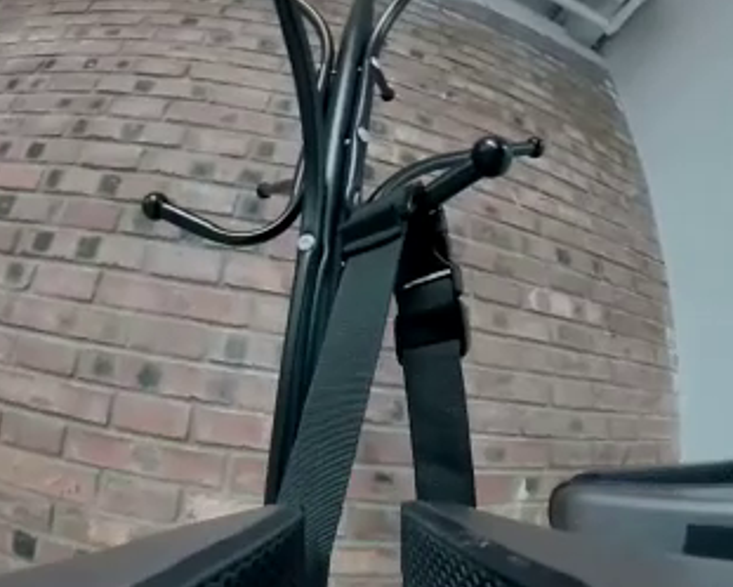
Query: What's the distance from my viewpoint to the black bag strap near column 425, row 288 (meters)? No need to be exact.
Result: 0.20
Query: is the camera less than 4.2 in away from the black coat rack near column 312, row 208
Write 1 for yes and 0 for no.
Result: 0
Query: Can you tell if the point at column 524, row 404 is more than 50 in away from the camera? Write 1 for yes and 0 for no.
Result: 0
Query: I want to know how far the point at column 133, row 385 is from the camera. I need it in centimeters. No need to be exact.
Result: 43
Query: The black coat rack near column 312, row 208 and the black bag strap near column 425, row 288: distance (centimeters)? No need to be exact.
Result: 9
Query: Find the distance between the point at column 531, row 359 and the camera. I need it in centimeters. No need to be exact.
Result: 62
